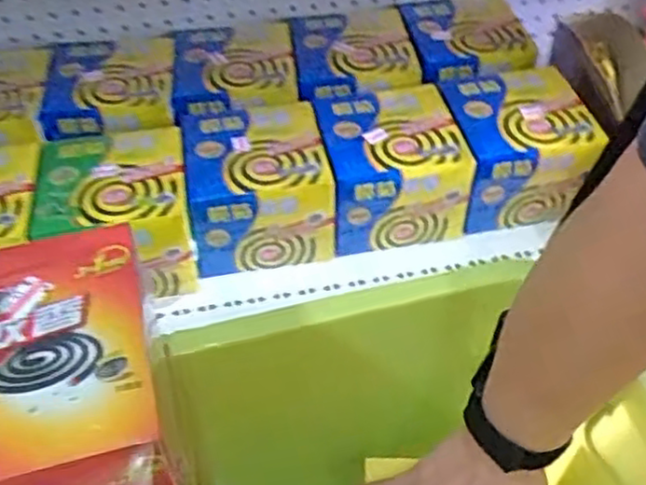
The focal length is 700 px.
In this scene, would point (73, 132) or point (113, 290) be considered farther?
point (73, 132)

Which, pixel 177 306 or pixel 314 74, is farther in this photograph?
pixel 314 74

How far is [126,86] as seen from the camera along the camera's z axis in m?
0.742

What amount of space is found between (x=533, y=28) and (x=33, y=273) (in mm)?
779

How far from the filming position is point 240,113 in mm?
713

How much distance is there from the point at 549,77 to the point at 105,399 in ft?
2.002

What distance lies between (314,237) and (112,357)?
390mm

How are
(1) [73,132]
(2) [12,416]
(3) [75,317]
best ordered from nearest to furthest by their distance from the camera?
(2) [12,416] < (3) [75,317] < (1) [73,132]

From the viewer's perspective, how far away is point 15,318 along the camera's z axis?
1.053ft

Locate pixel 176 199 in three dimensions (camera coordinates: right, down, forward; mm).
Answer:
(-131, -39, 622)

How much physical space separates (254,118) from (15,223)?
0.809 ft

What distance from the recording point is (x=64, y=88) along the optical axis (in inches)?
28.95

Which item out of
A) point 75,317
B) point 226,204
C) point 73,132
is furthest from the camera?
point 73,132

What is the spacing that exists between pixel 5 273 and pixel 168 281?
0.338m

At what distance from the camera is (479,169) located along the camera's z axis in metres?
0.675

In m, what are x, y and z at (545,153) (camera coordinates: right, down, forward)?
(0.215, -0.086, 0.676)

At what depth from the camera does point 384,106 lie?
71.8cm

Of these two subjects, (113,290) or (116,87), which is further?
(116,87)

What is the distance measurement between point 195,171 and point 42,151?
151 millimetres

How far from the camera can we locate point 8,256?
350 millimetres

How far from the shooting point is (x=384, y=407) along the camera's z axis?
60.0cm

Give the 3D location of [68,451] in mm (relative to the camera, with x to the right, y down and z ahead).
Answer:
(-102, 84, 280)

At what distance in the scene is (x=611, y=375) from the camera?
36.9 centimetres
